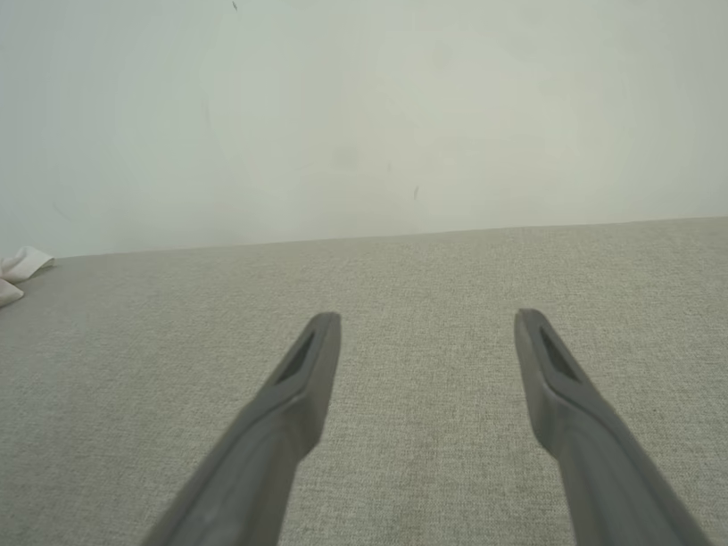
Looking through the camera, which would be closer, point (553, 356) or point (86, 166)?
point (553, 356)

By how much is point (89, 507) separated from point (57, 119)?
26.63 inches

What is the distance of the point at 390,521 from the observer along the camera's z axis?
17.9 centimetres

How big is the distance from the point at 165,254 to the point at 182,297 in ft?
0.516

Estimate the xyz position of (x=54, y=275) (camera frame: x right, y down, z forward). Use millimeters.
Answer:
(-341, 4, 545)

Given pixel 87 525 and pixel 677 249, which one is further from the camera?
pixel 677 249

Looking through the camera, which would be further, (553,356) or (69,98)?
(69,98)

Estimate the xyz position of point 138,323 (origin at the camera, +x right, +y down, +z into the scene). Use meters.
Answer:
(-0.175, 0.041, 0.375)

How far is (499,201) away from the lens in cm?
58.6

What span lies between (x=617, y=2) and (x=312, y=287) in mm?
453

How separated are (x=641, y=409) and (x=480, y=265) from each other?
0.186 m

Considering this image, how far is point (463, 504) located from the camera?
0.579 feet

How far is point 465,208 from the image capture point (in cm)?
60.5

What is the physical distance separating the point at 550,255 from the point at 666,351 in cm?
14.8

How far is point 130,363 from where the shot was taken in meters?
0.324

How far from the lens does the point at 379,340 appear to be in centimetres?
28.6

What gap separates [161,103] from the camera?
66.8 cm

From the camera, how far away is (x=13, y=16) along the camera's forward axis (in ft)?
2.209

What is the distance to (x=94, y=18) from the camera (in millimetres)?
641

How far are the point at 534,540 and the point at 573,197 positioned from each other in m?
0.497

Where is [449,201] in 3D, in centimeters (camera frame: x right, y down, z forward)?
(12.0, -10.1, 60.7)

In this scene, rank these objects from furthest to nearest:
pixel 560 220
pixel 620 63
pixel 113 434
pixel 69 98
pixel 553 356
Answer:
pixel 69 98 → pixel 560 220 → pixel 620 63 → pixel 113 434 → pixel 553 356

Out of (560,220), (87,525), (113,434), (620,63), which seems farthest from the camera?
(560,220)
